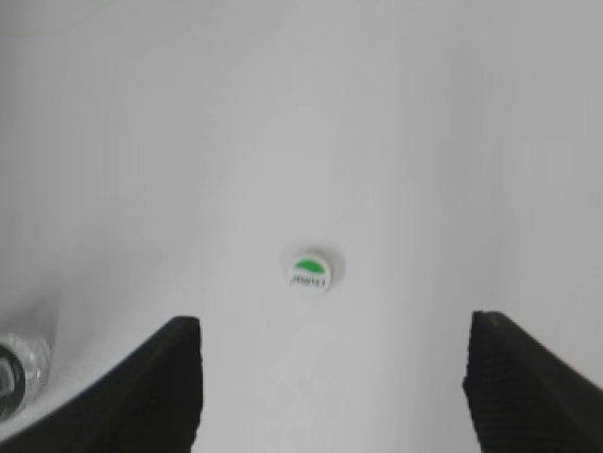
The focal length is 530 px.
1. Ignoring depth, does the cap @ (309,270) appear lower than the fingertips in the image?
no
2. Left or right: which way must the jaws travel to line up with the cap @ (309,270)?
left
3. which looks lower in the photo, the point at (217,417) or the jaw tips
the point at (217,417)
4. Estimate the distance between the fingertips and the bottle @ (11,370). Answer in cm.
approx. 31.2 cm
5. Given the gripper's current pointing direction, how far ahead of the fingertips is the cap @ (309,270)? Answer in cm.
approx. 21.9 cm
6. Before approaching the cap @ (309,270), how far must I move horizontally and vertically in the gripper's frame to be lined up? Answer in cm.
1.5 cm left; 9.2 cm down
